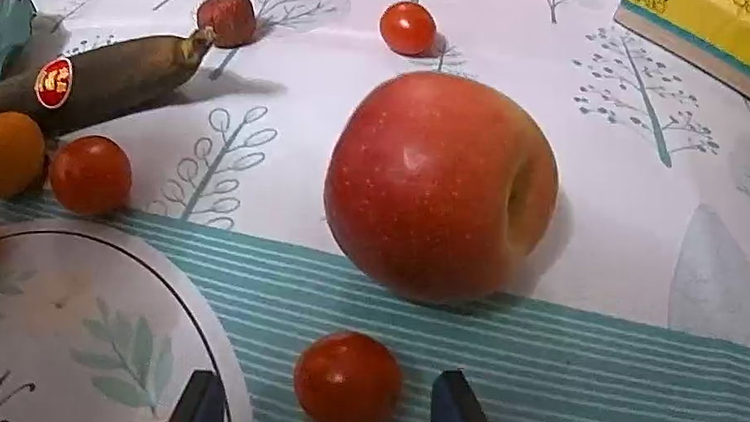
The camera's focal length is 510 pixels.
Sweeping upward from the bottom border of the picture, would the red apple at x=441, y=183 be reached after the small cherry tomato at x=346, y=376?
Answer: yes
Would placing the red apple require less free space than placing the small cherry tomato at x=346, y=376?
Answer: no
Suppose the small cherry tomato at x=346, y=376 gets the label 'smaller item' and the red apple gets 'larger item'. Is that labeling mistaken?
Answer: no
